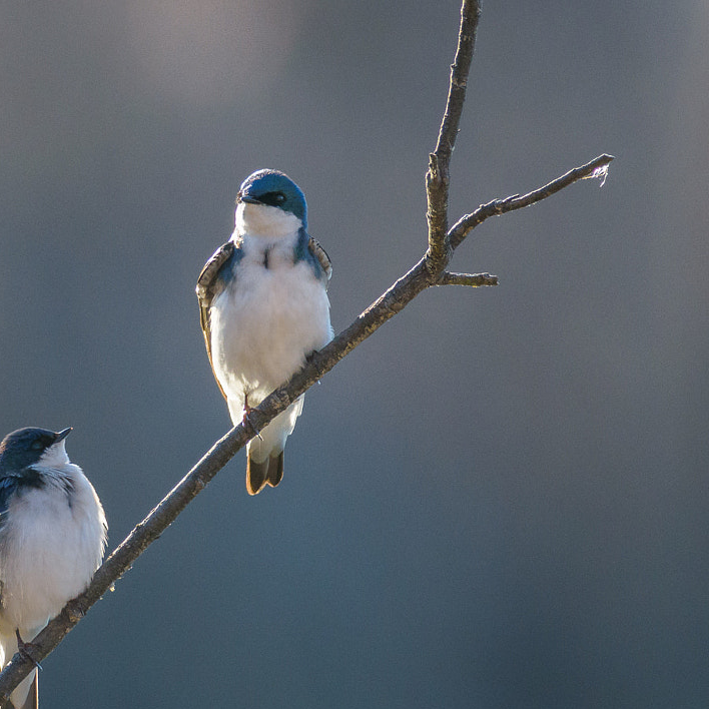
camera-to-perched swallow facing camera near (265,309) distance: 64.5 centimeters
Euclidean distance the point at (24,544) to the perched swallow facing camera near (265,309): 12.7 centimeters
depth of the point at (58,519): 65.4 centimeters
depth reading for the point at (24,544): 64.7 centimeters
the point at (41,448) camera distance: 69.1 centimeters
